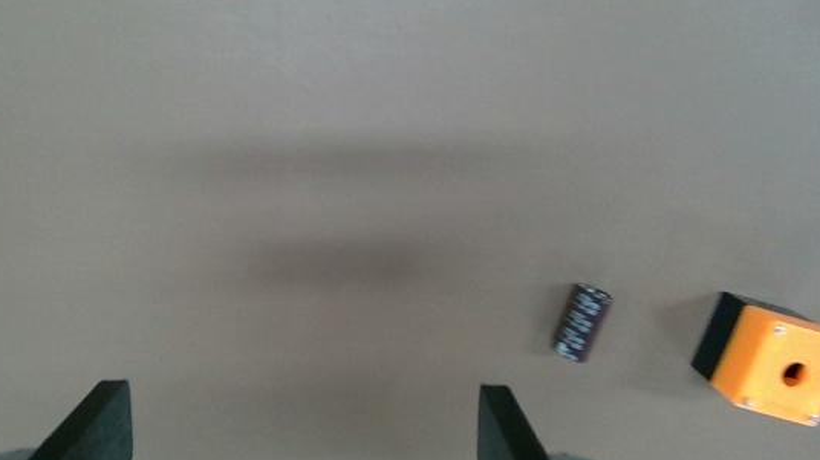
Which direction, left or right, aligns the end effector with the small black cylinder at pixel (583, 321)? right
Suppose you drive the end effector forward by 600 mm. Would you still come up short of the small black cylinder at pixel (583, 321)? No.
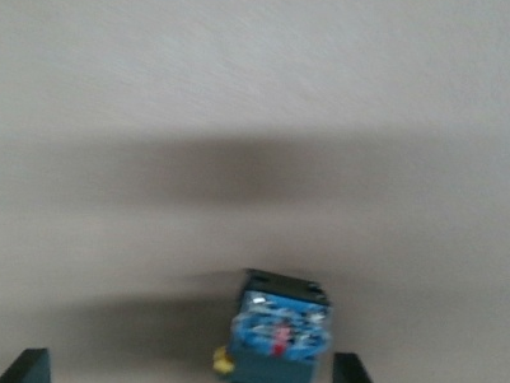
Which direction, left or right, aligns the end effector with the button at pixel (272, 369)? right
